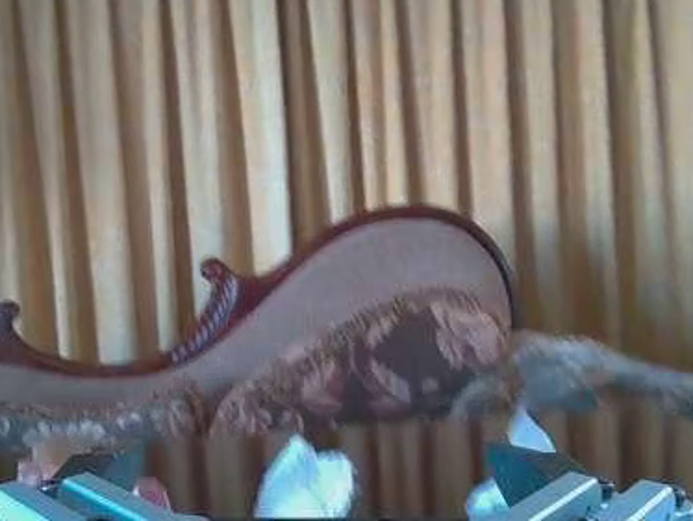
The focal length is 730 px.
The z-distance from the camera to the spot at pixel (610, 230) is 2.6 m.
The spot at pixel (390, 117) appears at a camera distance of 2.5 m.
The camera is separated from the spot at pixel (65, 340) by 2.4 m.
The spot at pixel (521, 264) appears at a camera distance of 2.6 m.
